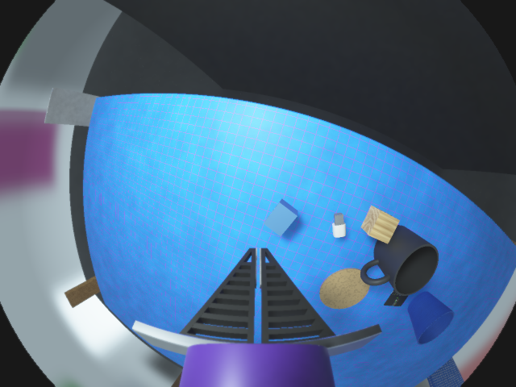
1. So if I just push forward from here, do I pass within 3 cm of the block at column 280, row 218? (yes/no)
no
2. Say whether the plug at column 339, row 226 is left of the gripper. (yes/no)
no
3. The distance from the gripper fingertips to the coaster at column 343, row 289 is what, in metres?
0.228 m
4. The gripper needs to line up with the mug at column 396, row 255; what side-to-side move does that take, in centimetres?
17.7 cm to the right
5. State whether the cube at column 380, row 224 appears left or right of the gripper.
right
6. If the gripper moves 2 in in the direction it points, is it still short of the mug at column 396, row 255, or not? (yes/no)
no
